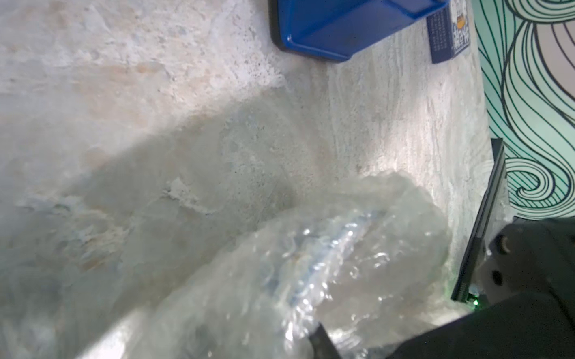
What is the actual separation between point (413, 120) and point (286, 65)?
0.17 m

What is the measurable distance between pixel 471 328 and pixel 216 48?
141 mm

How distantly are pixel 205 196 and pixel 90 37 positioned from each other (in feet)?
0.23

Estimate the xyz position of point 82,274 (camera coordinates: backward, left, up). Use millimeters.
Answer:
(-89, 73, -31)

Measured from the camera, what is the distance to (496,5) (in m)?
0.46

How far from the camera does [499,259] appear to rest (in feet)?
0.40

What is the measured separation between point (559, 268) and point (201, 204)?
0.13 meters

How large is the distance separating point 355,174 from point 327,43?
3.66 inches

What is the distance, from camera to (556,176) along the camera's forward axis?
1.794ft

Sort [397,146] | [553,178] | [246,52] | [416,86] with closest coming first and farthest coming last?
1. [246,52]
2. [397,146]
3. [416,86]
4. [553,178]

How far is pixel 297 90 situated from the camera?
16.2 cm

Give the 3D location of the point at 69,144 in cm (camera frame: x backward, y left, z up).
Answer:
(-8.5, 7.5, 1.1)

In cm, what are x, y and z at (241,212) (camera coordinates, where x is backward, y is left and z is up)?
(-13.6, 2.4, -1.6)

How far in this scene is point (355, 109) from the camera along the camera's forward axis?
0.21 meters

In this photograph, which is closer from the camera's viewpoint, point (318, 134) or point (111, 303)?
point (111, 303)

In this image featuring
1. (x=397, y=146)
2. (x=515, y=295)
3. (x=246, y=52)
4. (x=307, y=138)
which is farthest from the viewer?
(x=397, y=146)

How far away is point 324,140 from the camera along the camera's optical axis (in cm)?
18.2

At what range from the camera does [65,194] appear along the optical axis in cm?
8.4

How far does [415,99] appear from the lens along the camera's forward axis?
28.2 centimetres

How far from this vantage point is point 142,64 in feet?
0.33

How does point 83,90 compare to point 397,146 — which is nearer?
point 83,90

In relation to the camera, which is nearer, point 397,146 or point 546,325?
point 546,325
